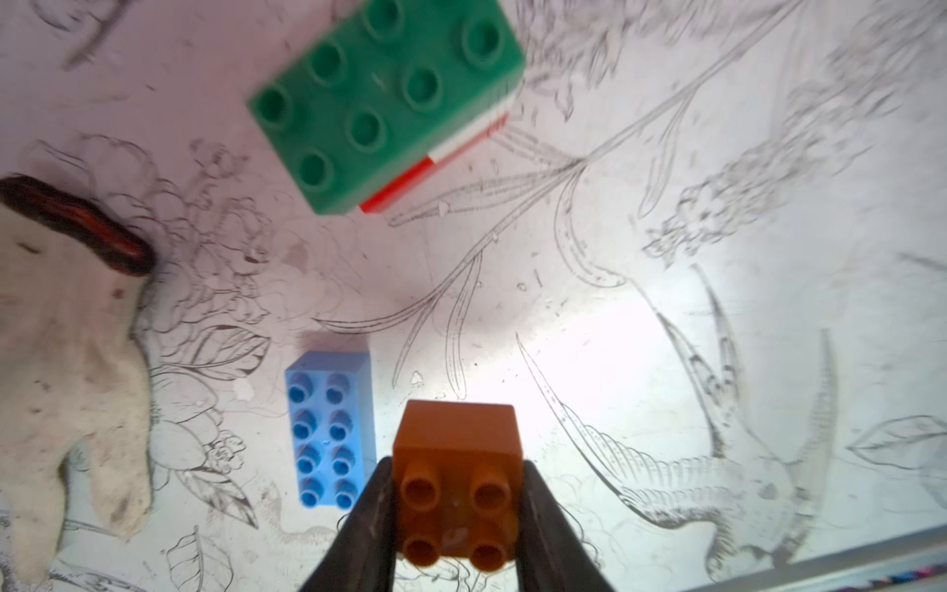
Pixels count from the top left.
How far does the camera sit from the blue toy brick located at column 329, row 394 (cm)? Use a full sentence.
The z-distance from the camera to the blue toy brick located at column 329, row 394 is 13.9 cm.
